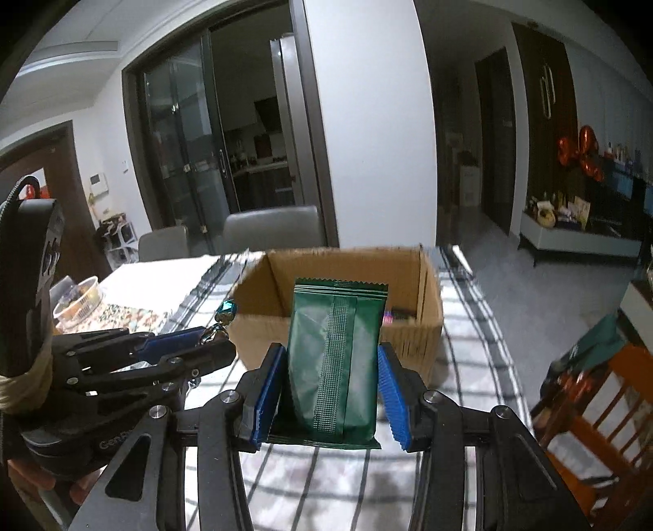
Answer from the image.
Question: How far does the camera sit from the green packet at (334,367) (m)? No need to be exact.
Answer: Approx. 0.11 metres.

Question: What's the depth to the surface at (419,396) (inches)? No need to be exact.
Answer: Approx. 3 inches.

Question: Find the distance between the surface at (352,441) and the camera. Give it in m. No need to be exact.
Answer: Approx. 0.09 metres.

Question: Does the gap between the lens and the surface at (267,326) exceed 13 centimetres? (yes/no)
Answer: Yes.

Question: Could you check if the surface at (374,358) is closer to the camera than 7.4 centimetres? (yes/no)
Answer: No.

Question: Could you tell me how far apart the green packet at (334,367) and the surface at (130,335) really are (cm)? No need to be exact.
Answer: Approx. 14 centimetres.

